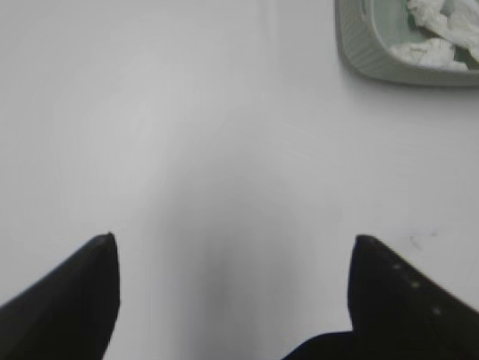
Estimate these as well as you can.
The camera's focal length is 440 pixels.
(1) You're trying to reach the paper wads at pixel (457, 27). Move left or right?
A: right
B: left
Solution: A: right
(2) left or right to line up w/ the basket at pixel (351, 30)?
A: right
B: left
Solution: A: right
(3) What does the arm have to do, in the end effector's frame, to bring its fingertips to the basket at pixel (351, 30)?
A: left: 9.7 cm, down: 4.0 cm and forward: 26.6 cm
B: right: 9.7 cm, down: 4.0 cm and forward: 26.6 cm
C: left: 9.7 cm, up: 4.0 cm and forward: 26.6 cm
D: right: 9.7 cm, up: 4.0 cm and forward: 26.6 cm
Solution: D: right: 9.7 cm, up: 4.0 cm and forward: 26.6 cm
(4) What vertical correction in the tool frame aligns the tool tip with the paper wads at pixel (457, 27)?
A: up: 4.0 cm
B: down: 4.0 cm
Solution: A: up: 4.0 cm
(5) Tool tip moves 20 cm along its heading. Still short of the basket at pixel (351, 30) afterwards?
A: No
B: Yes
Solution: B: Yes
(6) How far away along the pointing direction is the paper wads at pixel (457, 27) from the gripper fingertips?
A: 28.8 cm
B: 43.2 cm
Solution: A: 28.8 cm
